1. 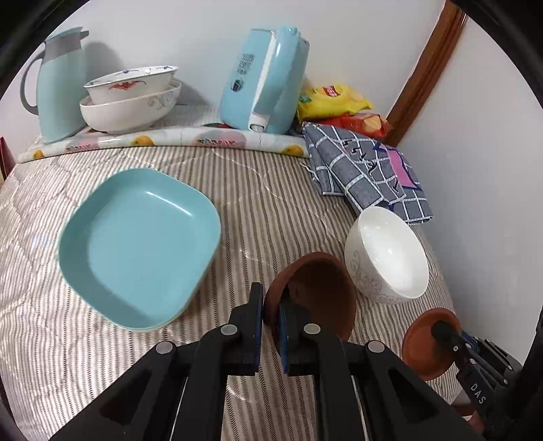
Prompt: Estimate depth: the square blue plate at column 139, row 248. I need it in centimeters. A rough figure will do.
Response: 17

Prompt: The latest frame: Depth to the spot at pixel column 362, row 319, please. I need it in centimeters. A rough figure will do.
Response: 21

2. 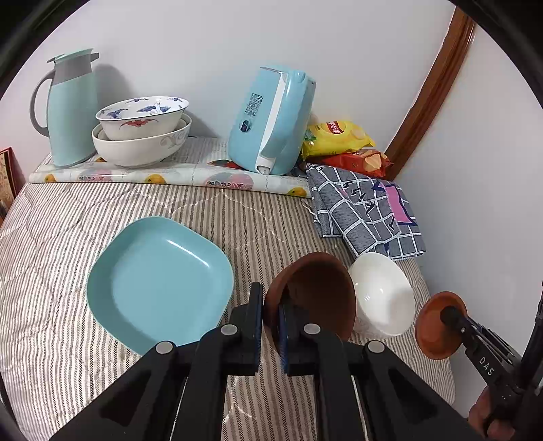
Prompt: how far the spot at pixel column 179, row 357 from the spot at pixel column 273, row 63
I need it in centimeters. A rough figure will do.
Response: 50

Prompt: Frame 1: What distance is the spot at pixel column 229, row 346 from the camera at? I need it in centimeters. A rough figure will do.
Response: 7

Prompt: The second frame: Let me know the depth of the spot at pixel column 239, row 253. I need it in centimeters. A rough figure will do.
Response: 27

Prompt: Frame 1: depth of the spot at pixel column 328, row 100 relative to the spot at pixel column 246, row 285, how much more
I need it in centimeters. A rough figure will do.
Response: 16

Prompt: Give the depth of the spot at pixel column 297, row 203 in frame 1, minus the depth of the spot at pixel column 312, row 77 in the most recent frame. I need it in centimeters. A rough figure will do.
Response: -9

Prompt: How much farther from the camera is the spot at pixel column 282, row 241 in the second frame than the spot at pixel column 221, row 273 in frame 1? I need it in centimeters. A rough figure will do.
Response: 12

